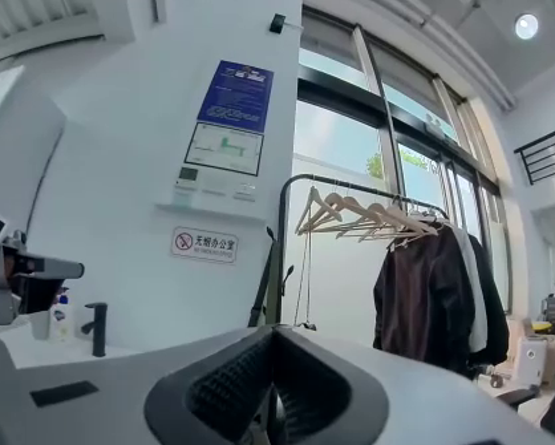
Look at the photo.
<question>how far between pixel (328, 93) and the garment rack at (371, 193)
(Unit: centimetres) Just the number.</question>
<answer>106.8</answer>
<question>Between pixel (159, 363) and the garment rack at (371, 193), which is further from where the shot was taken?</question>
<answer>garment rack at (371, 193)</answer>
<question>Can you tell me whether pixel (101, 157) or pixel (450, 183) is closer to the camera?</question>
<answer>pixel (101, 157)</answer>
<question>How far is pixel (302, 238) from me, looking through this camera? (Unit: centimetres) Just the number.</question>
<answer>104.4</answer>
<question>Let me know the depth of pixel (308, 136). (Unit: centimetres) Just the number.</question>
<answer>142.1</answer>
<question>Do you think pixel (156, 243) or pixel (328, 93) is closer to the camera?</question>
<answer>pixel (156, 243)</answer>
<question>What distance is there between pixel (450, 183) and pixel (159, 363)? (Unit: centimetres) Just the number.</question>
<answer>249.8</answer>
